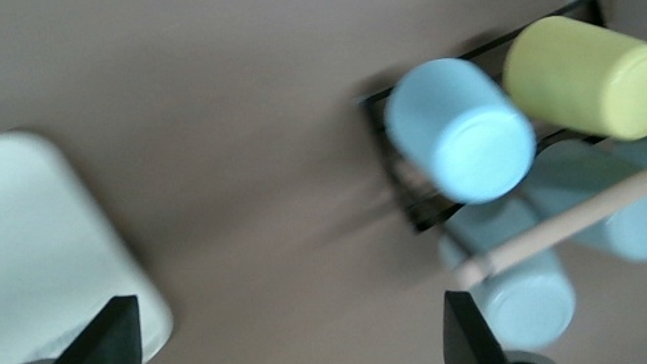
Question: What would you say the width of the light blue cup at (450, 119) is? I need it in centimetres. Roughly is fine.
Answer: 7

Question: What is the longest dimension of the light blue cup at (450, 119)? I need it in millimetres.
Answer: 99

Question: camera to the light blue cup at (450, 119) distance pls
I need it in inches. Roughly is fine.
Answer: 12

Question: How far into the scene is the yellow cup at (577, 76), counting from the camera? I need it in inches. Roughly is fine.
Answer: 12

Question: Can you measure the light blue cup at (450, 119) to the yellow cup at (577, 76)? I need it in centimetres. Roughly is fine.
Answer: 8

